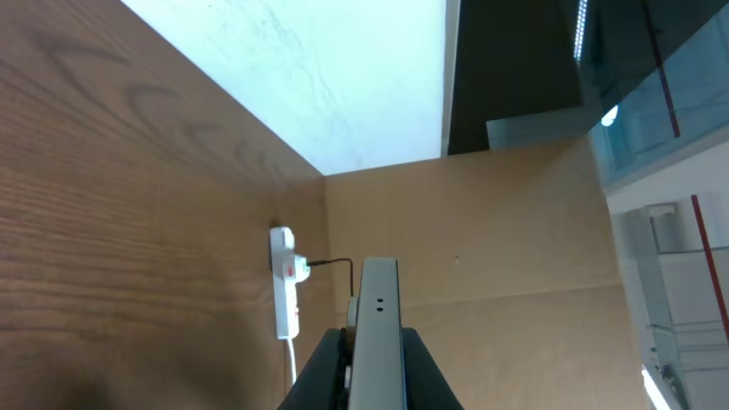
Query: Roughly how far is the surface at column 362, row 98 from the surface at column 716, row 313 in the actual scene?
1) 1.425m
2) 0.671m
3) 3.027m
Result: 3
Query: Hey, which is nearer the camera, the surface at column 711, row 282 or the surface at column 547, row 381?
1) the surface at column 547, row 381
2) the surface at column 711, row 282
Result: 1
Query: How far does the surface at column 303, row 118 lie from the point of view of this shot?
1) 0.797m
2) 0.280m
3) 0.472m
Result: 1
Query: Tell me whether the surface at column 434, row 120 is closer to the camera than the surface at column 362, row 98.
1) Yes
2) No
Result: 2
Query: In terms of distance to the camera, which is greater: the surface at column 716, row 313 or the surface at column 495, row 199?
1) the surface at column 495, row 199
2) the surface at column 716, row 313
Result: 2
